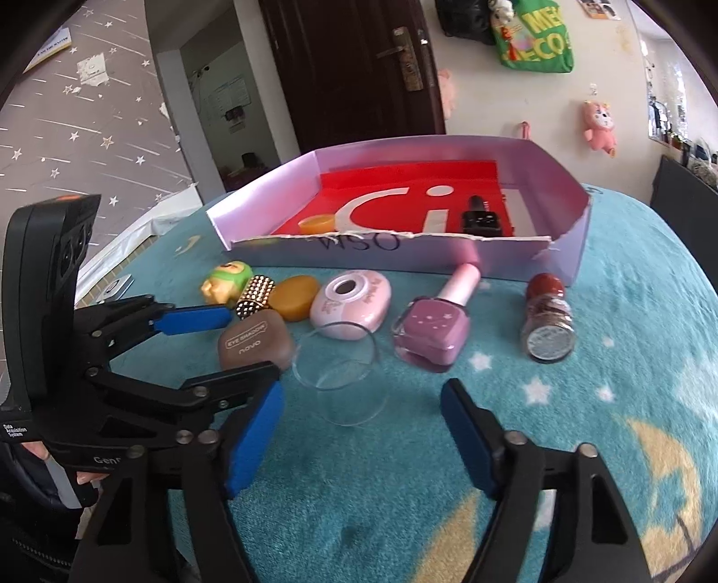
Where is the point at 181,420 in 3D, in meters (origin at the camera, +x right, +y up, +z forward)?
(-0.073, -0.045, 0.089)

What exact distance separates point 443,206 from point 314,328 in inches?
7.87

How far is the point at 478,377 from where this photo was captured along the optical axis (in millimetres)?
126

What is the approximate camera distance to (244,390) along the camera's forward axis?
12.0 cm

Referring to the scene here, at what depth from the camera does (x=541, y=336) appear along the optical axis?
11.2 cm

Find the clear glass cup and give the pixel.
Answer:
[341, 381]

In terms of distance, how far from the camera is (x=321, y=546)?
81mm

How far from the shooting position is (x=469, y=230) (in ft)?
0.629

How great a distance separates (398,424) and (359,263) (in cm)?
12.6

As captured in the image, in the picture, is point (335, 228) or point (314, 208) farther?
point (314, 208)

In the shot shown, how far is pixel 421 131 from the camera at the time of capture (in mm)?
818

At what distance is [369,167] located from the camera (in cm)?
34.9

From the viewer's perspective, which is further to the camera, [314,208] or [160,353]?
[314,208]

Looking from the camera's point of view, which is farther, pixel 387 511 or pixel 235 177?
pixel 235 177

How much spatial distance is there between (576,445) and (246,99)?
4.884 meters

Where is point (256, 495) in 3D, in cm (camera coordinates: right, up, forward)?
(-4.8, -8.6, 10.1)

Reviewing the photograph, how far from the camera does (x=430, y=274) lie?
19.2 cm

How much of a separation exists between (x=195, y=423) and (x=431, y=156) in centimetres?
36.9
